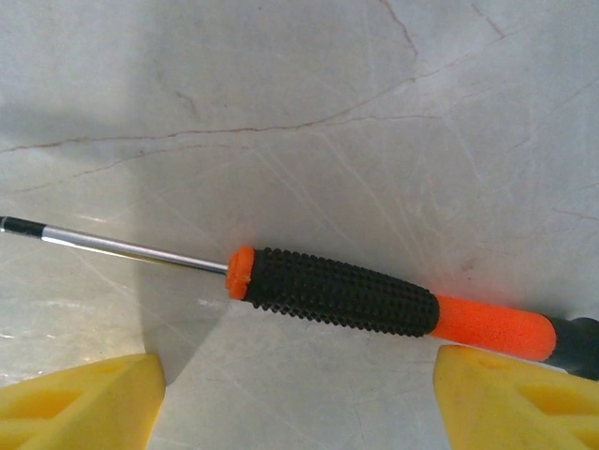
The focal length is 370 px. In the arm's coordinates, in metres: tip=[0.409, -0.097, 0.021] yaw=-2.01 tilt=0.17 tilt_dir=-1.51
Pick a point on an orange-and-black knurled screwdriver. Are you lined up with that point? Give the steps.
Orange-and-black knurled screwdriver: pixel (337, 292)
Going straight down, the gripper lands at: (295, 357)
Offset right in the picture ≈ 0.007 m
Offset up in the picture ≈ 0.027 m
Picture right, in the arm's axes = (cos(yaw), sin(yaw)) = (cos(-2.01), sin(-2.01)) = (-0.425, -0.905)
Picture up, in the arm's axes = (-sin(yaw), cos(yaw)) = (0.905, -0.425)
Move = offset right × picture right + offset up × picture up = 0.007 × (-0.425, -0.905) + 0.027 × (0.905, -0.425) = (0.021, -0.018) m
New position = tip + move = (0.409, -0.097) + (0.021, -0.018) = (0.430, -0.115) m
Length of the move = √(0.021² + (-0.018)²) = 0.028 m
Lined up (within 0.02 m)? 0.028 ≥ 0.02, so no
